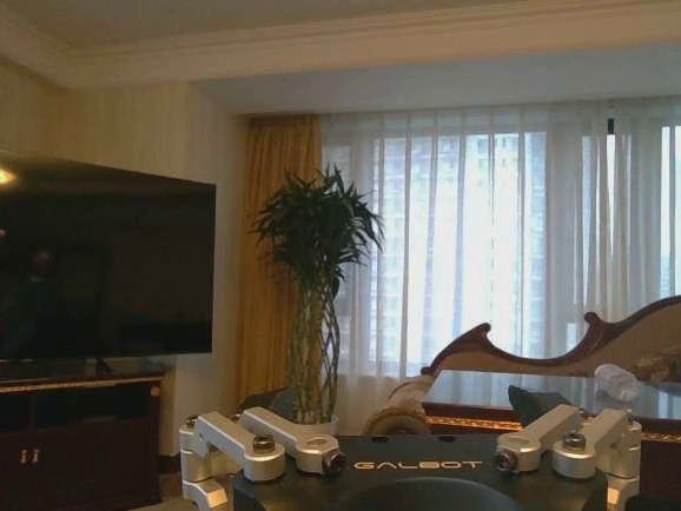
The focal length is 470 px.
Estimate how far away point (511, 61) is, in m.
2.320
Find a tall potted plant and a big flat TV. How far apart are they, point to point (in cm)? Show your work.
Tall potted plant: at (312, 284), depth ≈ 255.9 cm
Big flat TV: at (100, 265), depth ≈ 218.4 cm
Gap in the image plane ≈ 95.8 cm
Depth gap = 255.9 − 218.4 = 37.5 cm
Straight-line distance = √(gap in the image plane² + depth gap²) = √(95.8² + 37.5²) = 102.9 cm
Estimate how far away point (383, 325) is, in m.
3.246
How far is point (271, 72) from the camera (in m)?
2.495
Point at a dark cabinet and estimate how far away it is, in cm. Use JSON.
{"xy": [71, 452], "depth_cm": 202.6}
